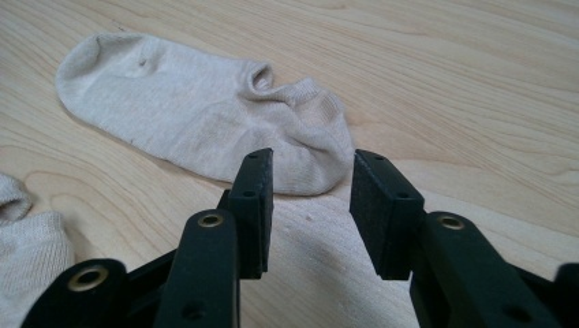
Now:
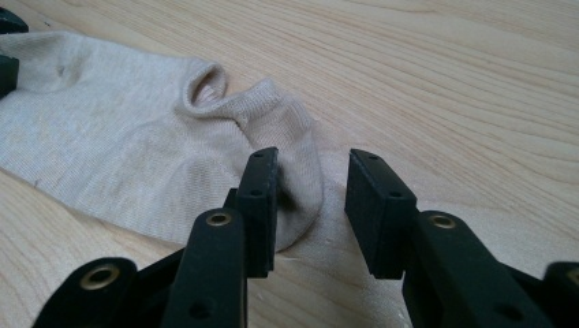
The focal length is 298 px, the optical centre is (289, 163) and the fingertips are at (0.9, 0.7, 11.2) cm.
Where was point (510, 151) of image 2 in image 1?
[482, 130]
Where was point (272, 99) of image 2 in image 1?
[312, 91]
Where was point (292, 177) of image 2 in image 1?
[331, 143]
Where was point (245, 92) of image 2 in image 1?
[293, 84]
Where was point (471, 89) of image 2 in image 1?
[454, 88]
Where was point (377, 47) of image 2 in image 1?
[384, 57]
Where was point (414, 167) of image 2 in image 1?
[413, 138]
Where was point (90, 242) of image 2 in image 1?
[177, 182]
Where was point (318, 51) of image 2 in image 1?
[340, 58]
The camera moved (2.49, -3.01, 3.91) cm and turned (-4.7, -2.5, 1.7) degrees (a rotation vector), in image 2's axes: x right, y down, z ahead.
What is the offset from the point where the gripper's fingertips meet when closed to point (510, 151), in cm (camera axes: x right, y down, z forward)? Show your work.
In image 1: (482, 130)
Lens distortion: small
Without the rotation = (482, 130) rotated by (4.7, 2.5, -1.7) degrees = (502, 97)
Shift in y = 97 - 151 = -54 px
Pixels from centre = 97 - 163 = -66 px
Depth = (focal length * move down - pixels from centre * move ahead) / shift = (298 * (-3.01) - (-66) * 3.91) / (-54) = (-896.98 - (-258.06)) / (-54) = -638.92 / (-54) = 11.8 cm
Right of the camera ~ 8.9 cm
Down from the camera ~ -0.5 cm
From the fingertips = (right, down, depth) - fingertips = (8.9, -0.5, 11.8) - (0.9, 0.7, 11.2) = (8.0, -1.2, 0.6) cm
Between the fingers? no
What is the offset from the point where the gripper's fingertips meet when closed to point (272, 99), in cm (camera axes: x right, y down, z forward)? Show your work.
In image 1: (312, 91)
Lens distortion: small
Without the rotation = (312, 91) rotated by (4.7, 2.5, -1.7) degrees = (323, 63)
Shift in x = 323 - 272 = 51 px
Pixels from centre = 323 - 289 = 34 px
Depth = (focal length * move right - pixels from centre * move ahead) / shift = (298 * 2.49 - 34 * 3.91) / 51 = (742.02 - 132.94) / 51 = 609.08 / 51 = 11.9 cm
Right of the camera = (x - centre x) * depth / focal length = (272 - 289) * 11.9 / 298 = -0.7 cm
Down from the camera = (y - centre y) * depth / focal length = (99 - 163) * 11.9 / 298 = -2.6 cm
From the fingertips = (right, down, depth) - fingertips = (-0.7, -2.6, 11.9) - (0.9, 0.7, 11.2) = (-1.6, -3.3, 0.7) cm
Between the fingers? no
